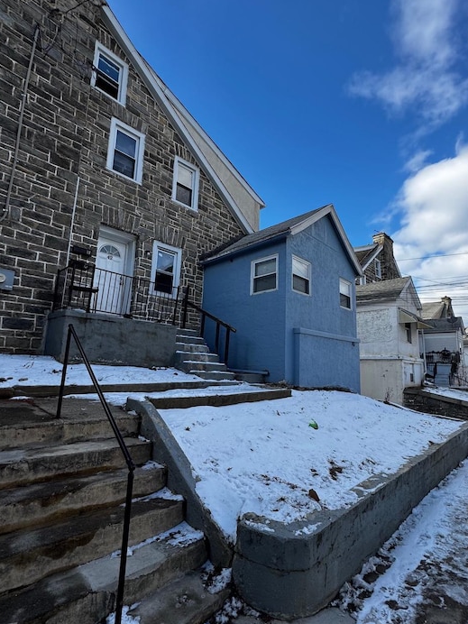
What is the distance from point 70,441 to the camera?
3.54m

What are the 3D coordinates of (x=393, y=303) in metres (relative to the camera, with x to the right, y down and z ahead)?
(7.79, -0.41, 16.37)

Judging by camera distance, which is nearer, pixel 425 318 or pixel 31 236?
pixel 31 236

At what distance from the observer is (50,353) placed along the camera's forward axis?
755 centimetres

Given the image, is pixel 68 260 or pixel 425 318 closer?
pixel 68 260

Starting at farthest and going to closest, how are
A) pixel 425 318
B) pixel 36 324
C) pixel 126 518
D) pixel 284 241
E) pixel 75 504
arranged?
pixel 425 318 > pixel 284 241 > pixel 36 324 > pixel 75 504 > pixel 126 518

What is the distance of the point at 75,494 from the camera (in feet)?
9.17

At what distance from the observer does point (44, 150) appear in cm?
849

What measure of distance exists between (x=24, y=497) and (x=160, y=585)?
119 centimetres

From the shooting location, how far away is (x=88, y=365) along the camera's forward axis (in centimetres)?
354

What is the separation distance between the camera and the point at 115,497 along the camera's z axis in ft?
9.81

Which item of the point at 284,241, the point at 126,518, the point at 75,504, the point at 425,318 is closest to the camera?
the point at 126,518

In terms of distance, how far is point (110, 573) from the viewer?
2317mm

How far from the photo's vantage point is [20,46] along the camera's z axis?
331 inches

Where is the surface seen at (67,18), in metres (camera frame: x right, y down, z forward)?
(-4.34, -7.68, 9.39)

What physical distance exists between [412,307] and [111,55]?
1693 centimetres

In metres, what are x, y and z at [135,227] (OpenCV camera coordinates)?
(-2.71, -2.34, 9.79)

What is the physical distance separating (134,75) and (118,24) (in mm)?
1306

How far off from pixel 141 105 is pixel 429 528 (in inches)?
487

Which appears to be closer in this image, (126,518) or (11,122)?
(126,518)

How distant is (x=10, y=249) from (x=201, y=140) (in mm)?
10086

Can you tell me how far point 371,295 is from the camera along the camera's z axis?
683 inches

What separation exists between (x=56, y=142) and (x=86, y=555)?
9147 mm
